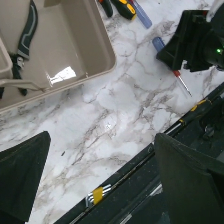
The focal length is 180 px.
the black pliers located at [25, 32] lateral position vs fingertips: 13.5 cm left.
